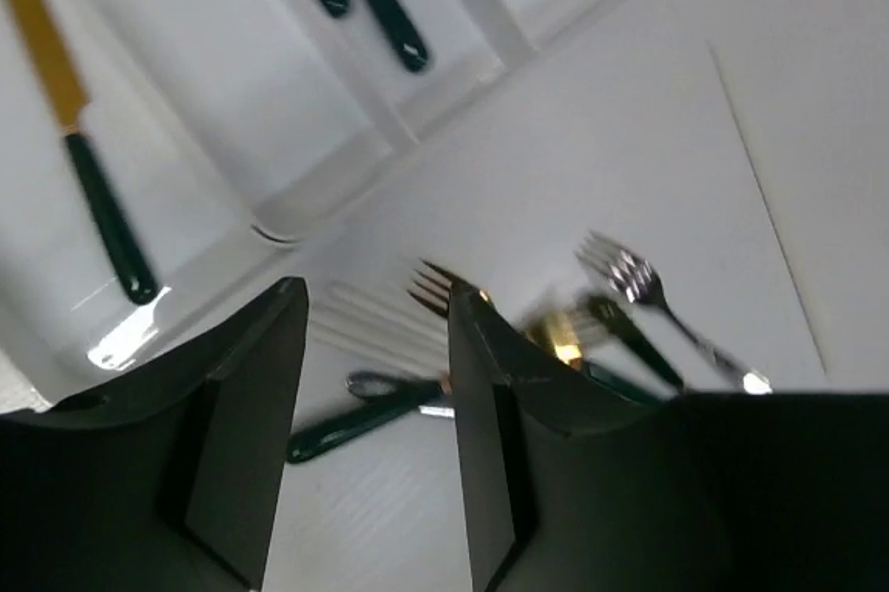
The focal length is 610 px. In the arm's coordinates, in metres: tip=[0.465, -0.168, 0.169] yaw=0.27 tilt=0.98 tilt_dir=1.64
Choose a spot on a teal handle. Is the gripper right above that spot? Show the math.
Teal handle: pixel (105, 211)
Going straight down, the gripper lands at: (297, 282)
Gap right in the picture ≈ -0.087 m
Gap up in the picture ≈ 0.031 m
Picture right, in the arm's axes = (cos(yaw), sin(yaw)) = (cos(0.27), sin(0.27)) = (0.964, 0.267)
Picture up, in the arm's axes = (-sin(yaw), cos(yaw)) = (-0.267, 0.964)
Move = gap right × picture right + gap up × picture up = -0.087 × (0.964, 0.267) + 0.031 × (-0.267, 0.964) = (-0.092, 0.007) m
Target = tip + move = (0.465, -0.168) + (-0.092, 0.007) = (0.373, -0.161) m
Length of the move = √((-0.092)² + 0.007²) = 0.092 m
Lined up (within 0.02 m)? 0.092 ≥ 0.02, so no
